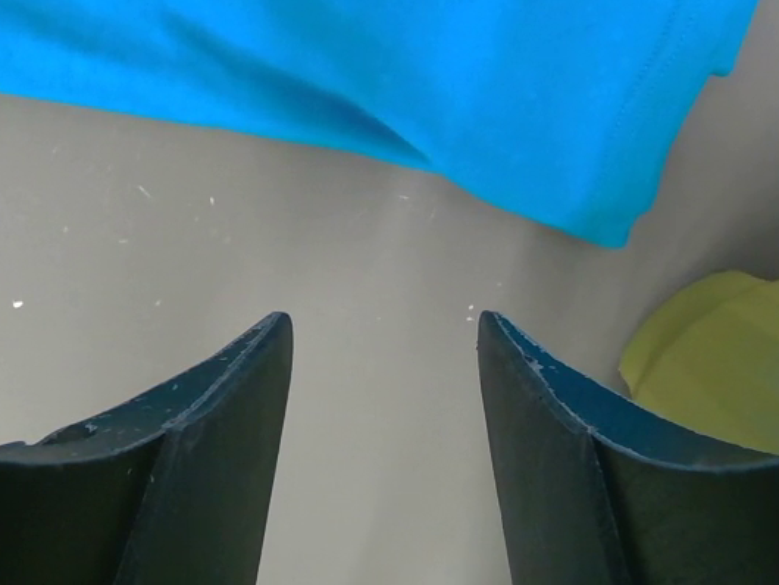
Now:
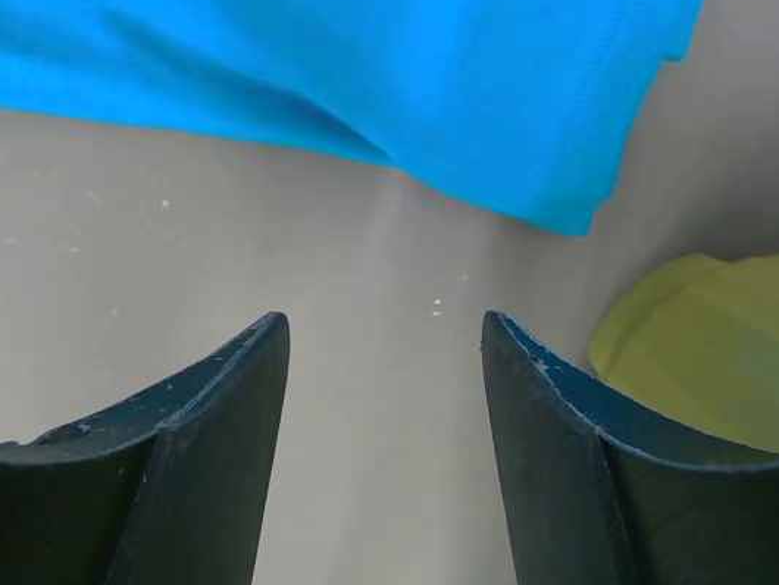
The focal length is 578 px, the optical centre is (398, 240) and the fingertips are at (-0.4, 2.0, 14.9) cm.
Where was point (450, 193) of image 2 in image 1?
[487, 200]
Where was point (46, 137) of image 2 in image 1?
[103, 132]
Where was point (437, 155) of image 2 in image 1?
[476, 161]
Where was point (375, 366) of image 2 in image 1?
[403, 368]
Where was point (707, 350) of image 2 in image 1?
[743, 367]
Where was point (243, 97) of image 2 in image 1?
[289, 99]
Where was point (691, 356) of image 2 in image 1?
[726, 372]
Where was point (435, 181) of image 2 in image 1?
[473, 187]
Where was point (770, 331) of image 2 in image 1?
out of view
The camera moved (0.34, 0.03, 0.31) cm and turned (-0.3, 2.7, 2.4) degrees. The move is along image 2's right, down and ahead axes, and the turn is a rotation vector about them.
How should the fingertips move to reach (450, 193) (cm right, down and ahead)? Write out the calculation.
Match in image 1: (487, 200)
Lens distortion: small
Without the rotation = (487, 200) rotated by (0.3, -2.7, -2.4) degrees = (458, 194)
Parallax in x = 458 - 450 = 8 px, too small to triangulate
Estimated depth ≈ 21.0 cm
Right of the camera = (x - centre x) × depth / focal length = (450 - 398) × 21.0 / 578 = 1.9 cm
Down from the camera = (y - centre y) × depth / focal length = (193 - 240) × 21.0 / 578 = -1.7 cm
Offset = (right, down, depth) - fingertips = (1.9, -1.7, 21.0) - (-0.4, 2.0, 14.9) = (2.3, -3.7, 6.1) cm
Between the fingers? no
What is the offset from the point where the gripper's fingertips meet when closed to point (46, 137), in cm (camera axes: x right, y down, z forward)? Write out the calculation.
Match in image 1: (103, 132)
Lens distortion: small, but the parallax is too slight for a reliable depth
Estimated depth ≈ 18.1 cm
Right of the camera ≈ -11.2 cm
Down from the camera ≈ -3.3 cm
Offset = (right, down, depth) - fingertips = (-11.2, -3.3, 18.1) - (-0.4, 2.0, 14.9) = (-10.8, -5.3, 3.2) cm
Between the fingers? no
